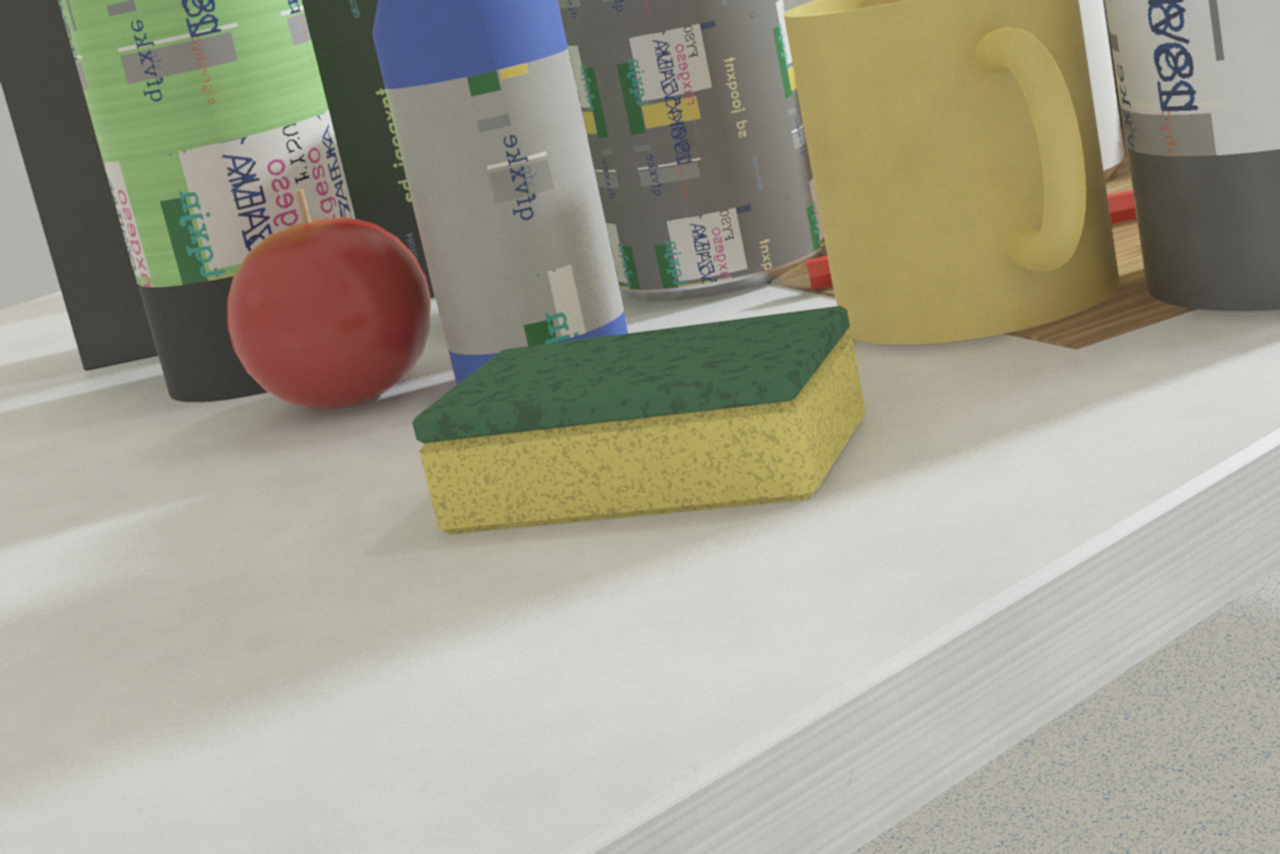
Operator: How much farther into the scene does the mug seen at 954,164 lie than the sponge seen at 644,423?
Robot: 0.079 m
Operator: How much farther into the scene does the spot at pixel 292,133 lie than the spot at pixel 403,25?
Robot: 0.098 m
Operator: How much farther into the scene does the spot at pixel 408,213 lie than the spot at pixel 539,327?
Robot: 0.183 m
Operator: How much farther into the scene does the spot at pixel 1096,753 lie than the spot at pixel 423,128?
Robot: 1.679 m
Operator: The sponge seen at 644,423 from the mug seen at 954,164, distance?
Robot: 0.131 m
